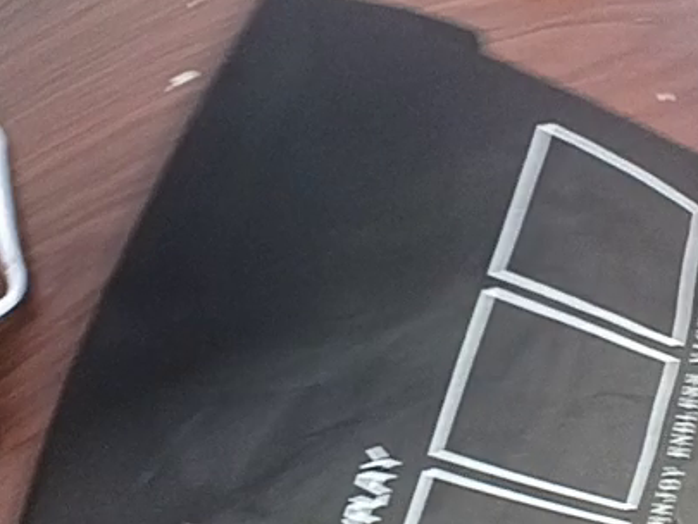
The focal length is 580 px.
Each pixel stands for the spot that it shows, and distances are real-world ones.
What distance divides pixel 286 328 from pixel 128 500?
0.09 meters

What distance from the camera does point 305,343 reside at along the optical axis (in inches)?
8.76

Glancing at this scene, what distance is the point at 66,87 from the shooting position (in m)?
0.26

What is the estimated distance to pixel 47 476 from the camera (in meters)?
0.20

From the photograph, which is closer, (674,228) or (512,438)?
(512,438)

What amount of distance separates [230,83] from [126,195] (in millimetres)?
68

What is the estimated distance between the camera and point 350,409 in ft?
0.72

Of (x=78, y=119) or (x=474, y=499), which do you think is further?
(x=78, y=119)

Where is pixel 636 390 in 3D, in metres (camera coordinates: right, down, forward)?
(0.125, 0.057, 0.227)

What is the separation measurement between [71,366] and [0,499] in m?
0.07

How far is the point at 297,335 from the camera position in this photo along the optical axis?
0.22 metres

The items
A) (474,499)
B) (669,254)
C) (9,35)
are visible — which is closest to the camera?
(474,499)

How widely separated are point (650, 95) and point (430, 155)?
0.14 metres

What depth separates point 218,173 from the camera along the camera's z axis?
0.23 meters

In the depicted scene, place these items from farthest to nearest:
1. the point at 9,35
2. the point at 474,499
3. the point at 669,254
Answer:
the point at 9,35
the point at 669,254
the point at 474,499

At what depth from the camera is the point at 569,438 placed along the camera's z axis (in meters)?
0.22

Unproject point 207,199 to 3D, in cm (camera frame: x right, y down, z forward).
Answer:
(-5.8, -2.5, 23.1)

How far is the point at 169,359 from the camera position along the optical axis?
0.22 m

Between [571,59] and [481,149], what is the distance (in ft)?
0.29

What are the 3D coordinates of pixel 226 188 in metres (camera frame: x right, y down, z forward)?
(-0.050, -0.030, 0.232)

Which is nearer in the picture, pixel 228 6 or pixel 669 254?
pixel 669 254

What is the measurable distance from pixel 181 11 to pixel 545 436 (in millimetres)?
267

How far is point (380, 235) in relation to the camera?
0.23m
